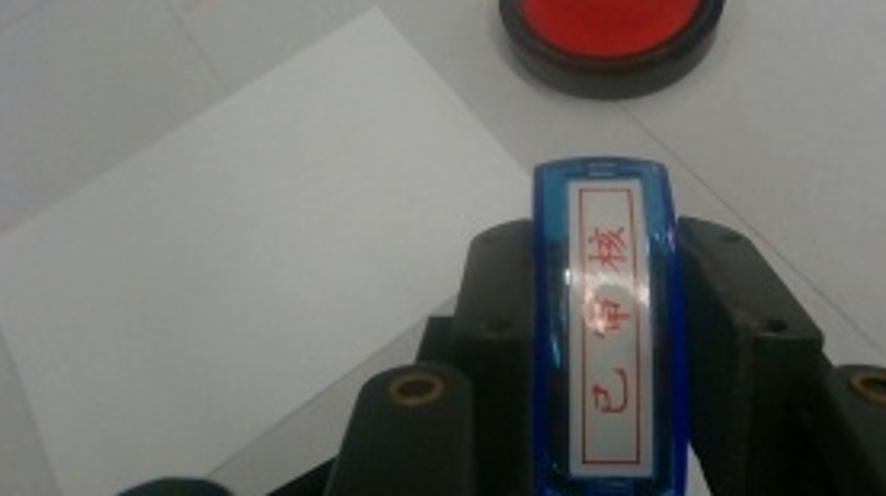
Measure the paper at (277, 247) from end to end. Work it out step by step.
True size ≈ 14.7 cm
Opposite edges: (30, 400), (477, 125)
Size in pixels = sqrt((477 - 30)^2 + (400 - 125)^2) = 525 px
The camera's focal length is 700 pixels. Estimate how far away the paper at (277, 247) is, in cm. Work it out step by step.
Distance from the camera = focal length * true size / size in pixels = 700 * 14.7 / 525 = 19.6 cm
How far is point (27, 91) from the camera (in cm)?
24.0
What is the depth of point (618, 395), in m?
0.090
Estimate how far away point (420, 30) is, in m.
0.232
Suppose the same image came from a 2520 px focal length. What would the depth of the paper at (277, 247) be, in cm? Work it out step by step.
Distance from the camera = focal length * true size / size in pixels = 2520 * 14.7 / 525 = 70.6 cm
